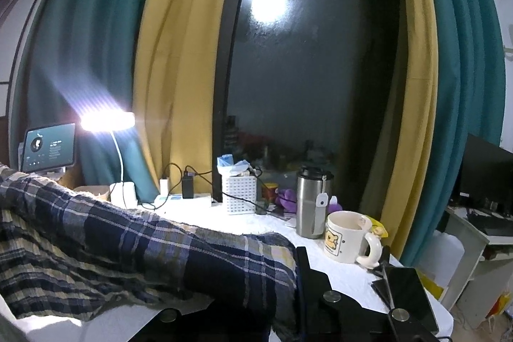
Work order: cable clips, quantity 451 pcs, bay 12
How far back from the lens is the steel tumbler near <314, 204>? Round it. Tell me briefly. Depth: 20 in.
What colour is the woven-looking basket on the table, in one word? White
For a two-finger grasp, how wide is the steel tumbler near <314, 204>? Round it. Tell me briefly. Probably around 3 in.
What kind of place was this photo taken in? A room by a window
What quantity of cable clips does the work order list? The work order lists 451 pcs of cable clips.
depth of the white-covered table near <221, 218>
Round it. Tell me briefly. Depth: 24 in.
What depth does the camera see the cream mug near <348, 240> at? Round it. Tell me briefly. It's 17 in away.
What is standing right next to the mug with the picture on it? A steel tumbler with a dark lid is standing right next to the mug.
